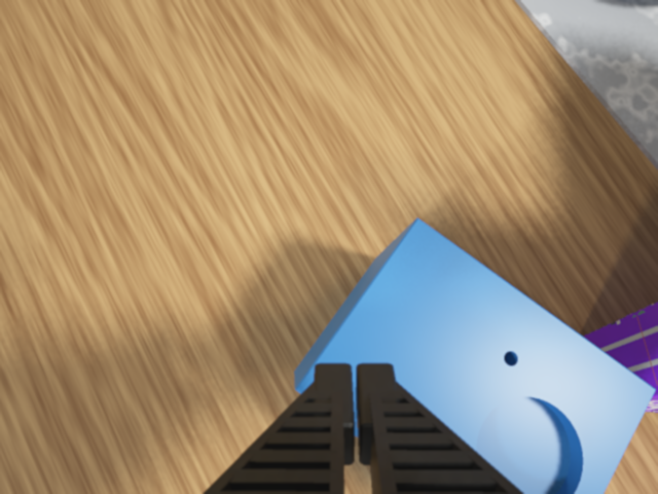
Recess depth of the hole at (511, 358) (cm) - 0.8cm
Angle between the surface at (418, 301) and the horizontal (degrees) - 0°
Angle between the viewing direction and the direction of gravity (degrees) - 13°
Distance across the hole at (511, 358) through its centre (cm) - 0.5cm
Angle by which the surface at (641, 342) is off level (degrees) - 90°
